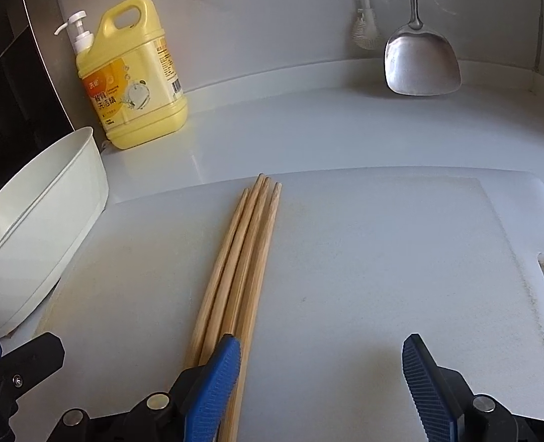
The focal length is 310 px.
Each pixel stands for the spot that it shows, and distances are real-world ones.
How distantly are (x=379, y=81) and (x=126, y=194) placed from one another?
1.177 feet

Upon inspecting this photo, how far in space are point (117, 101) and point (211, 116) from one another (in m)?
0.145

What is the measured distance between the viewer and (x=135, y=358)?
0.146 metres

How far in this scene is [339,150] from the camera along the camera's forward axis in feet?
0.865

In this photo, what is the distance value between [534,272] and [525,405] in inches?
2.97

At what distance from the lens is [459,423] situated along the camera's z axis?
5.4 centimetres

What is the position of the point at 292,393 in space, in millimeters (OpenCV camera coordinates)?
(7, 70, 112)

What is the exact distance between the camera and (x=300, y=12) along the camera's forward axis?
36.4 centimetres

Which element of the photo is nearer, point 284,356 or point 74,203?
point 284,356

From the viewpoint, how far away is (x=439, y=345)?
0.110m

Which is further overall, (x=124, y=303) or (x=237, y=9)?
(x=237, y=9)

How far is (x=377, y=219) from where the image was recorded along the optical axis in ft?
0.573

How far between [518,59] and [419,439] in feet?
1.726

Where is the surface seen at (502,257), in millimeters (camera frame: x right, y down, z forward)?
(123, 15, 133)

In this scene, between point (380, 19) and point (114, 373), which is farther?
point (380, 19)

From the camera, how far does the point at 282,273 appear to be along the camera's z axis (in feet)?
0.533

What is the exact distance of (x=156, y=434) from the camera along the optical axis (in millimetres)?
59
